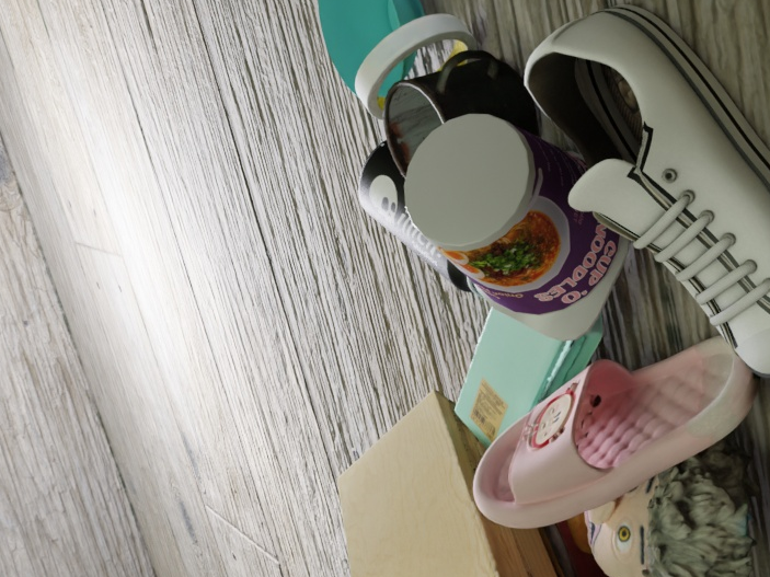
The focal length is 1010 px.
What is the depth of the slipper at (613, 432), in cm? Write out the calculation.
Edge pixels: (476, 504), (739, 358)
Physical span across the view ~ 19.5 cm
Span in pixels = sqrt((739 - 476)**2 + (504 - 358)**2) = 301 px
Distance = focal length * physical span / span in pixels = 1010 * 19.5 / 301 = 65.4 cm
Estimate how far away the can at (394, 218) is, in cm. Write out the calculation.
Edge pixels: (378, 144), (464, 291)
Physical span across the view ~ 13.2 cm
Span in pixels = sqrt((464 - 378)**2 + (291 - 144)**2) = 170 px
Distance = focal length * physical span / span in pixels = 1010 * 13.2 / 170 = 78.4 cm
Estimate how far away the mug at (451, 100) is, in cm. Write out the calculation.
Edge pixels: (384, 130), (525, 87)
Physical span across the view ~ 10.4 cm
Span in pixels = sqrt((525 - 384)**2 + (130 - 87)**2) = 147 px
Distance = focal length * physical span / span in pixels = 1010 * 10.4 / 147 = 71.5 cm
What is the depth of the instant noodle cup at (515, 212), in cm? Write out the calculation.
Edge pixels: (430, 132), (607, 300)
Physical span across the view ~ 15.2 cm
Span in pixels = sqrt((607 - 430)**2 + (300 - 132)**2) = 244 px
Distance = focal length * physical span / span in pixels = 1010 * 15.2 / 244 = 62.9 cm
